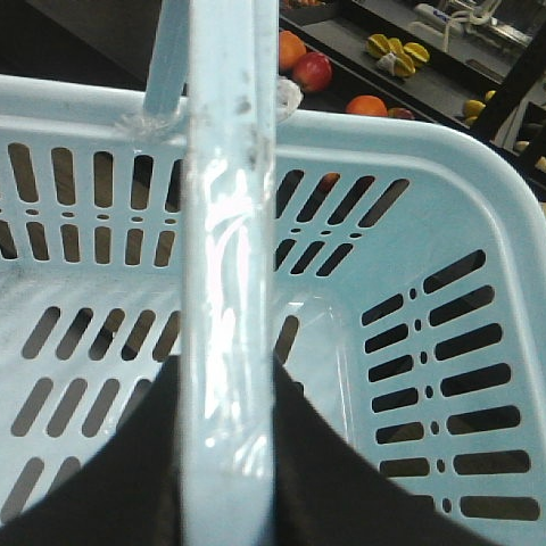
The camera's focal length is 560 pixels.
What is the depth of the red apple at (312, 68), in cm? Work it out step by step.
Real size ≈ 9.4 cm
Endpoints: (312, 52), (312, 92)
Size in pixels = 92 − 52 = 40 px
Distance from the camera = focal length × real size ÷ size in pixels = 560 × 9.4 ÷ 40 = 131.6 cm
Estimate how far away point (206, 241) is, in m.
0.09
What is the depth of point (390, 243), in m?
0.28
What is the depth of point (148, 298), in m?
0.33
